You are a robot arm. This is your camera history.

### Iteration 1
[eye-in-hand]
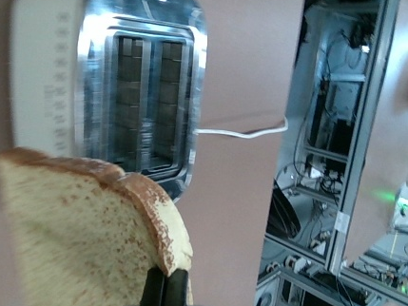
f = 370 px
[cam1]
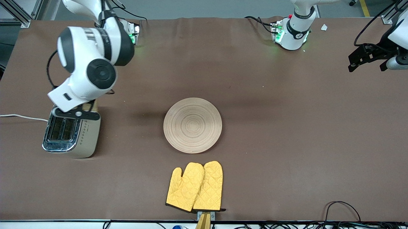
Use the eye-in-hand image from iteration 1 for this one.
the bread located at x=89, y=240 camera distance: 177 millimeters
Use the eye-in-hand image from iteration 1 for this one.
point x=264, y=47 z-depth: 784 millimeters

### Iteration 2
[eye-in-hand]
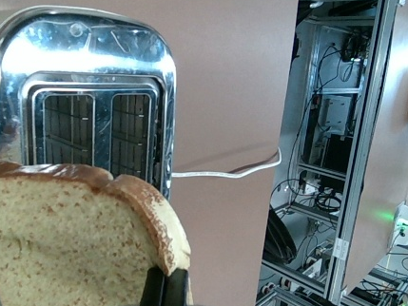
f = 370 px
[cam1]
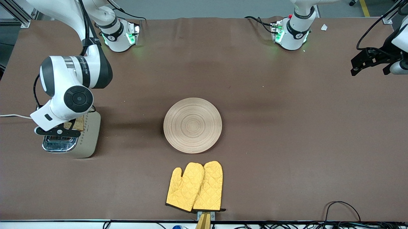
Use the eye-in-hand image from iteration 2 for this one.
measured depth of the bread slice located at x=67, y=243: 180 millimeters
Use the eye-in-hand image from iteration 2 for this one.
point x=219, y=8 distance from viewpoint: 592 millimeters
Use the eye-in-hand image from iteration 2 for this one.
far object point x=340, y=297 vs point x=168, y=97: point x=340, y=297
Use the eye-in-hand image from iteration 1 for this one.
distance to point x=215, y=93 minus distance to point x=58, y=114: 367 millimeters
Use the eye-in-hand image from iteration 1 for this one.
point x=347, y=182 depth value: 1507 millimeters
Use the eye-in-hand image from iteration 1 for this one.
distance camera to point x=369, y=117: 1412 millimeters
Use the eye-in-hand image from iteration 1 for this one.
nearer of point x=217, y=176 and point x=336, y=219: point x=217, y=176
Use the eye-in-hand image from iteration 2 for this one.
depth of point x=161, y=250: 150 millimeters
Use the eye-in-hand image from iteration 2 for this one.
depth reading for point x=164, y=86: 304 millimeters
